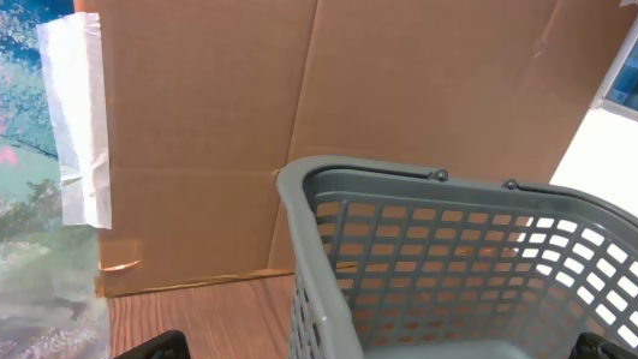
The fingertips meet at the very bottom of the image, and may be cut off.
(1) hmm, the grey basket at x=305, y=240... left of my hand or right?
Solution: left
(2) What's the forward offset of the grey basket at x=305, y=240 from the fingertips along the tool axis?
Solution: 13.1cm
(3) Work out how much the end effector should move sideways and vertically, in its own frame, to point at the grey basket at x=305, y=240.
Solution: 4.2cm left and 4.3cm down
